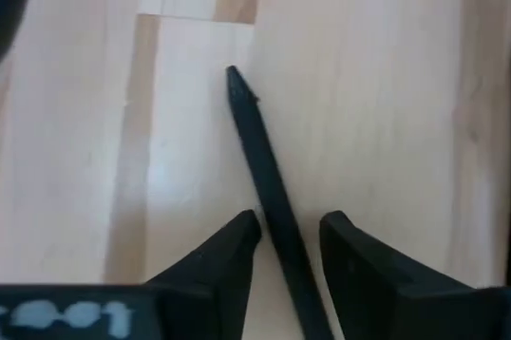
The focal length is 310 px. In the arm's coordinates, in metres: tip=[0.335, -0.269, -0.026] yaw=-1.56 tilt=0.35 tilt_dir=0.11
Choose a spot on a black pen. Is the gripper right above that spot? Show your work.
Black pen: at (261, 171)
Spot straight below the gripper: (286, 227)
Offset right in the image ≈ -0.009 m
Offset up in the image ≈ 0.019 m
Image right, in the arm's axes = (cos(yaw), sin(yaw)) = (cos(-1.56), sin(-1.56)) = (0.011, -1.000)
Image up, in the arm's axes = (-sin(yaw), cos(yaw)) = (1.000, 0.011)
Move = offset right × image right + offset up × image up = -0.009 × (0.011, -1.000) + 0.019 × (1.000, 0.011) = (0.019, 0.009) m
Goal = tip + move = (0.335, -0.269) + (0.019, 0.009) = (0.354, -0.260) m
Distance to move = √(0.019² + 0.009²) = 0.021 m
Lined up (within 0.02 m)? 0.021 ≥ 0.02, so no
